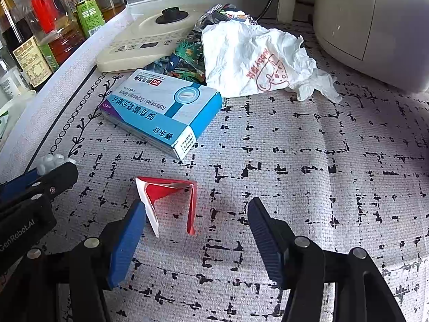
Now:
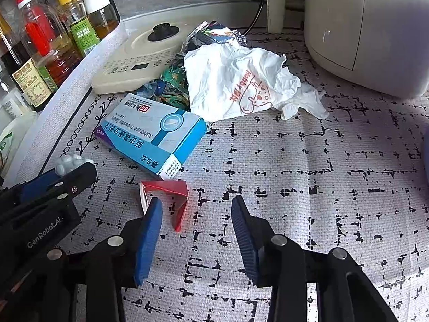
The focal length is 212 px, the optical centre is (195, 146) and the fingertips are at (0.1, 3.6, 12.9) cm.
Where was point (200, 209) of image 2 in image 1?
[218, 186]
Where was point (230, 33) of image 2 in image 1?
[243, 16]
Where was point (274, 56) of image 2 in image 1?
[291, 37]
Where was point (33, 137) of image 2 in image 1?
[30, 115]
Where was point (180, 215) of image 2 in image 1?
[196, 193]
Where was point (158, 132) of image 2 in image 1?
[172, 104]
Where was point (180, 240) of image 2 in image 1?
[196, 220]
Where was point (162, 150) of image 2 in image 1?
[177, 121]
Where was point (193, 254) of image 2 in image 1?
[211, 235]
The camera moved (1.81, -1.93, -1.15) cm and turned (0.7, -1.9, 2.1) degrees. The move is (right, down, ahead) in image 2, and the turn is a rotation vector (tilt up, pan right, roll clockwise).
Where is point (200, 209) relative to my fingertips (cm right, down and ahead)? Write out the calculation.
Match in image 1: (218, 186)
Lens distortion: small
Corrected for the turn = (218, 186) rotated by (-0.7, 1.9, -2.1) degrees = (227, 188)
Shift in x = 227 - 200 = 27 px
Pixels from centre = 227 - 195 = 32 px
Depth = (focal length × move right - pixels from centre × move ahead) / shift = (212 × 1.81 - 32 × (-1.15)) / 27 = (383.72 - (-36.8)) / 27 = 420.52 / 27 = 15.6 cm
Right of the camera ≈ 0.4 cm
Down from the camera ≈ 4.8 cm
From the fingertips = (right, down, depth) - fingertips = (0.4, 4.8, 15.6) - (0.1, 3.6, 12.9) = (0.3, 1.2, 2.7) cm
Between the fingers? no
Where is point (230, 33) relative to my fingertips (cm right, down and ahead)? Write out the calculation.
Match in image 1: (243, 16)
Lens distortion: too large to triangulate
Depth by eye ≈ 22.3 cm
Right of the camera ≈ 4.1 cm
Down from the camera ≈ -13.5 cm
From the fingertips = (right, down, depth) - fingertips = (4.1, -13.5, 22.3) - (0.1, 3.6, 12.9) = (4.0, -17.1, 9.4) cm
Between the fingers? no
